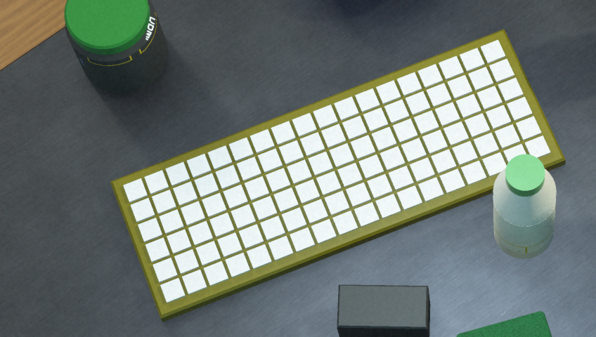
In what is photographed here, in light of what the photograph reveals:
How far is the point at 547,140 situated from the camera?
65.85 inches

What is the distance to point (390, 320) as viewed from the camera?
1.590 metres

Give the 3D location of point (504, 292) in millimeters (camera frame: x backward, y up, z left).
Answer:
(-1643, -101, -168)

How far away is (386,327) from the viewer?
5.215 ft

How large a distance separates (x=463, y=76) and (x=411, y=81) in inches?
1.73

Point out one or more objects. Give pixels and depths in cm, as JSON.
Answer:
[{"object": "jar", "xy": [117, 43], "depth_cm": 165.3}, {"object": "bottle", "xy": [524, 208], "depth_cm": 155.6}]

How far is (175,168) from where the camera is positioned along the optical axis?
5.550 ft

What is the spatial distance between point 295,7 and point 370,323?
1.033 feet

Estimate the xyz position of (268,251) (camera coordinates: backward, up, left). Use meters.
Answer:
(-1.660, -0.068, 0.025)

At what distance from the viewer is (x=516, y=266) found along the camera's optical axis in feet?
5.414

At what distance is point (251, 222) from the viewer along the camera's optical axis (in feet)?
5.473

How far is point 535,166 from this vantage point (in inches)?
60.52

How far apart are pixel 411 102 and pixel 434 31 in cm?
7.7

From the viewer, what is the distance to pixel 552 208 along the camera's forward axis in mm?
1577

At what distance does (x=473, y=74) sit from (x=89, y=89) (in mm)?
331
